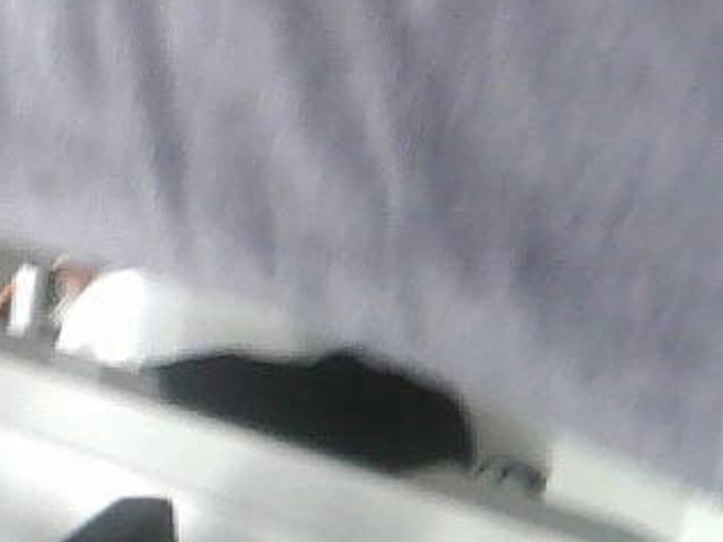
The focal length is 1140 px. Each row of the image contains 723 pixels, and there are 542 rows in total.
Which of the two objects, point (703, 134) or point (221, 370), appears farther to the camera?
point (221, 370)

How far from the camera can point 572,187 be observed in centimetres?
29.2

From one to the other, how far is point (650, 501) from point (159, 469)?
0.260 metres

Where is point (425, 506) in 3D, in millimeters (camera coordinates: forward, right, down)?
(581, 32, 119)

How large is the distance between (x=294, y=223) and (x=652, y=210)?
0.101 meters

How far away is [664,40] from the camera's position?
0.905 ft

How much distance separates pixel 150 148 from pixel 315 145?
0.168 feet

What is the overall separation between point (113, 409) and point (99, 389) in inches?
0.72

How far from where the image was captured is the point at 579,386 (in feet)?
0.987

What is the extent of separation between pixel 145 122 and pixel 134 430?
0.324m

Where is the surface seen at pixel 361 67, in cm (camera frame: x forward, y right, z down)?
(30.9, 0.0, -5.4)

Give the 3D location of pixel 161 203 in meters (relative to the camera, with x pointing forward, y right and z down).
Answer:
(0.342, -0.057, -0.019)

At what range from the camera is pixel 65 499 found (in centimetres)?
63.3

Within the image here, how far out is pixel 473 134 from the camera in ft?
0.985

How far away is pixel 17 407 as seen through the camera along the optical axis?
65.1 cm

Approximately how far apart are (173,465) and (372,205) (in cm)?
33.7

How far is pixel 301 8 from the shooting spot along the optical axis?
31.2 centimetres

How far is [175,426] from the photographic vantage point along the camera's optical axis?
2.067ft

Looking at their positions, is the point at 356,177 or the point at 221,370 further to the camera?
the point at 221,370

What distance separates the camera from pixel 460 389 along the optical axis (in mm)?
316
